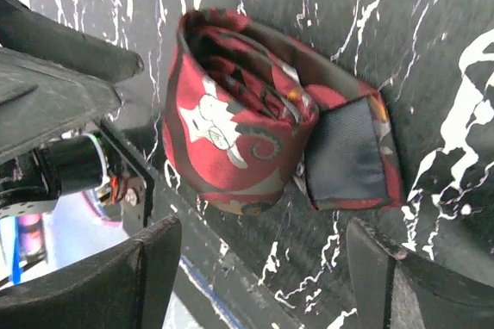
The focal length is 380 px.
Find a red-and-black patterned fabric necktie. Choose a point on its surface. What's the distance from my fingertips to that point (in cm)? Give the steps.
Where the fingertips would meet: pixel (261, 225), depth ≈ 14.9 cm
Red-and-black patterned fabric necktie: pixel (274, 121), depth ≈ 16.8 cm
Forward = object depth - fingertip depth = 16.8 - 14.9 = 1.9 cm
Right of the fingertips ≈ 0.5 cm
Down from the fingertips ≈ -4.5 cm
Distance = sqrt(forward^2 + right^2 + down^2) = sqrt(1.9^2 + 0.5^2 + (-4.5)^2) = 4.9 cm
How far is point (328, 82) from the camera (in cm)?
19.3
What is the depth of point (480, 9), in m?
0.14
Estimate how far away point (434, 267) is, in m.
0.09
